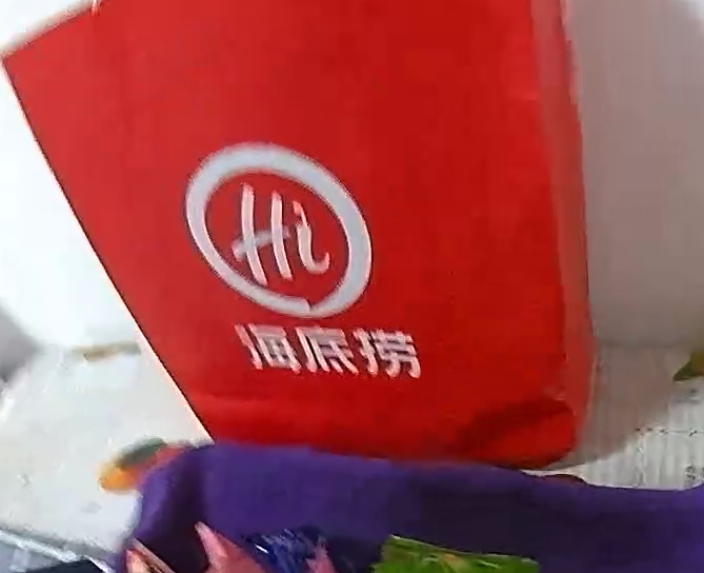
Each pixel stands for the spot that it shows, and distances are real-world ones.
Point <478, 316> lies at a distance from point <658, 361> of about 17 cm.
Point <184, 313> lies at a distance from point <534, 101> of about 20 cm.
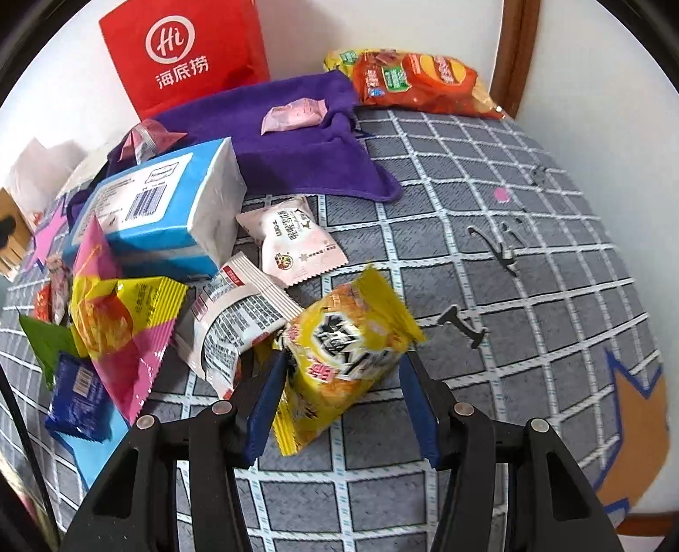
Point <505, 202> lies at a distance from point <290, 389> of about 22 cm.
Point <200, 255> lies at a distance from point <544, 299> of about 22 cm.
